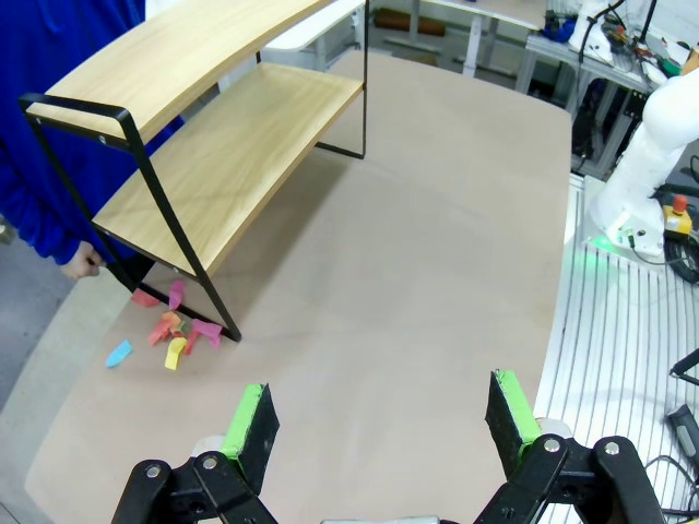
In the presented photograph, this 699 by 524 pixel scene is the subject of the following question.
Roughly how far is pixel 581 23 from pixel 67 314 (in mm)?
2763

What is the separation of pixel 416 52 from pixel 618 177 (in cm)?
261.4

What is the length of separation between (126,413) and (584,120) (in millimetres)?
2426

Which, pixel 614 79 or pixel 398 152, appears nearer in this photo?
pixel 398 152

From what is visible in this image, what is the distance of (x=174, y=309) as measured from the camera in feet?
1.78

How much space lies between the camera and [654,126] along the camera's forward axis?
56.0cm

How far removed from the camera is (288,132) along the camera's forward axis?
1.681ft

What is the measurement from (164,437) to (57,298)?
1587mm

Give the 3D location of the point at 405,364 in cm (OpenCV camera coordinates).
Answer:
(6.8, 12.5, 50.5)

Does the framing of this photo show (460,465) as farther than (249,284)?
No

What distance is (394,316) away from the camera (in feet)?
1.78

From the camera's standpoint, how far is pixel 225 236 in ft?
1.35

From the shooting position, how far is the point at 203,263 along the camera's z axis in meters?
0.39

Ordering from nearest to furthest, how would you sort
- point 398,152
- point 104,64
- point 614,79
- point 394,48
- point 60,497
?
point 104,64 < point 60,497 < point 398,152 < point 614,79 < point 394,48

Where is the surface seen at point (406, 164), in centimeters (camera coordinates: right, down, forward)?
(9.9, -19.2, 71.3)

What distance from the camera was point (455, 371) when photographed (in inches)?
19.60

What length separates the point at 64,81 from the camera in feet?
0.99

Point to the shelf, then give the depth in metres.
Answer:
(209,131), 0.519 metres

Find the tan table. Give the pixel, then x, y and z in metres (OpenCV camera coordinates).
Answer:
[437,252], at (0.130, -0.024, 0.603)
